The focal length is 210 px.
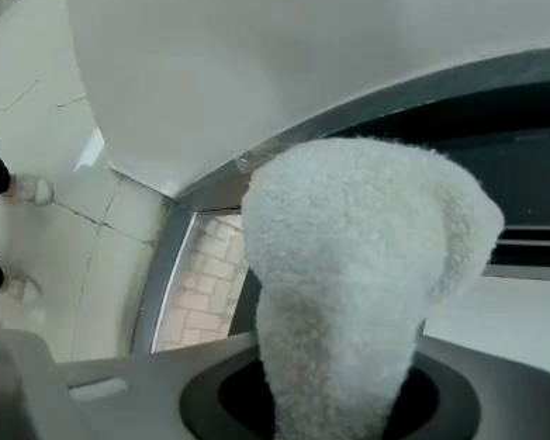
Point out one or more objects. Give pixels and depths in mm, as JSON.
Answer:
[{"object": "white fluffy cloth", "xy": [362, 274], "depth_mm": 54}]

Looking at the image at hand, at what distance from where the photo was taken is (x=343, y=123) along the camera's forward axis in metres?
0.122

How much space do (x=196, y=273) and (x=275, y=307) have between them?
1014 millimetres

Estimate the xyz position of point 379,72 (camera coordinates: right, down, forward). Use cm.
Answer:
(5.1, -8.2, 9.2)

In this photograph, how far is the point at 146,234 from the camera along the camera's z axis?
0.812 m

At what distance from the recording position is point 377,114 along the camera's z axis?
0.100 m

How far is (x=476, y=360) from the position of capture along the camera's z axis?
0.141 ft

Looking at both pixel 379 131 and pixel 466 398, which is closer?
pixel 466 398

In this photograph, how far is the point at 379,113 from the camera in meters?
0.099

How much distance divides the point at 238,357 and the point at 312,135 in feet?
0.457

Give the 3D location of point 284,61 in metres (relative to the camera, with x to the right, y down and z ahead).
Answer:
(0.001, -0.096, 0.115)

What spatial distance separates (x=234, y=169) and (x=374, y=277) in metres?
0.242

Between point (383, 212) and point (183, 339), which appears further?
point (183, 339)

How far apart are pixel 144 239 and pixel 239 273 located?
0.487m

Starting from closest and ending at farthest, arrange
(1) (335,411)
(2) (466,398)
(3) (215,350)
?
(2) (466,398)
(1) (335,411)
(3) (215,350)

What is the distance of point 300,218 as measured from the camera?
0.062 metres

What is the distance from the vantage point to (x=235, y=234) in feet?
3.613

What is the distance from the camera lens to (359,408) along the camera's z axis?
2.00 inches
